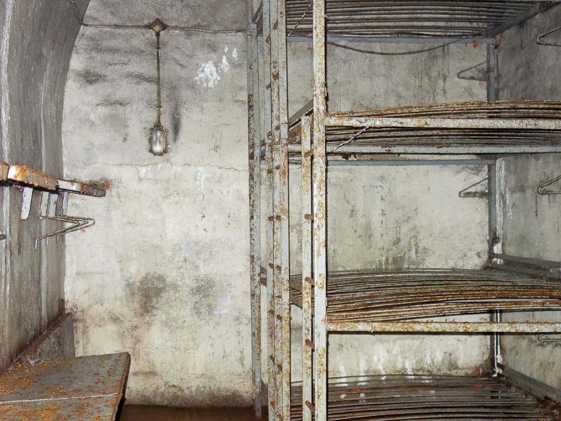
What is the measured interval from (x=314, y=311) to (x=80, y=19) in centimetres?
353

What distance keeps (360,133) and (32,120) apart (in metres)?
2.28

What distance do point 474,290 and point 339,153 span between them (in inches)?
65.8

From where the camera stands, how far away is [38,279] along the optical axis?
4.63 meters

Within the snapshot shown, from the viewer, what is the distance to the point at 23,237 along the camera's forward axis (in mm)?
4187

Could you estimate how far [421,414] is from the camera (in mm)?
4961

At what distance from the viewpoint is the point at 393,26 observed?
5.59 metres

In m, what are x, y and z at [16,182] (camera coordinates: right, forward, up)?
(-1.37, 3.43, 0.14)

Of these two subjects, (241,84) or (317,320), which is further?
(241,84)

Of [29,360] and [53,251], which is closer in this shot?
[29,360]

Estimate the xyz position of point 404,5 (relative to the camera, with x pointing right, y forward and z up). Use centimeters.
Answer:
(91, 511, 151)

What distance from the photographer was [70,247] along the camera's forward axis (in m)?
5.80

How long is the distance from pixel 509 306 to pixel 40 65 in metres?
3.42

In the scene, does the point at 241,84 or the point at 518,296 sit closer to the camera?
the point at 518,296

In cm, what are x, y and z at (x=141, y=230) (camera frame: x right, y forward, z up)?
(-124, 591, -18)

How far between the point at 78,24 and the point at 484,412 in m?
4.45

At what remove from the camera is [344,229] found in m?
6.04

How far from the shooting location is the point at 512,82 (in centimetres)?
591

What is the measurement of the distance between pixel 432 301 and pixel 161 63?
336 centimetres

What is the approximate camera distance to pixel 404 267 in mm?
6117

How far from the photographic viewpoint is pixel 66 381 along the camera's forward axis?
3.38m
